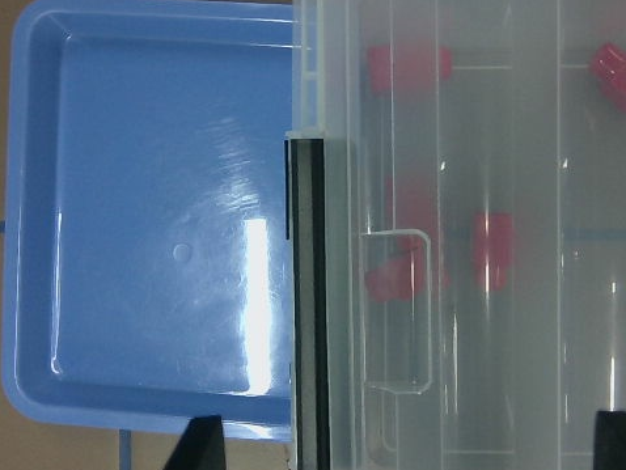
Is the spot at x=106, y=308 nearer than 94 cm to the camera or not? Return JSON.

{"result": true}

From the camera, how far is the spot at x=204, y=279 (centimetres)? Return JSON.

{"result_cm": 50.1}

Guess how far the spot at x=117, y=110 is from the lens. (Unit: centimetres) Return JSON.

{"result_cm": 49.8}

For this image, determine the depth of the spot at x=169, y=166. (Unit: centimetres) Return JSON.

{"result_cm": 49.7}

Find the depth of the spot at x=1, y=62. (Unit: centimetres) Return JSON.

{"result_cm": 50.6}

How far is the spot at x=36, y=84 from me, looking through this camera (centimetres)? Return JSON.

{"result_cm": 48.4}

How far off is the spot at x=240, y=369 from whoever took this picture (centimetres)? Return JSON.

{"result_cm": 50.5}

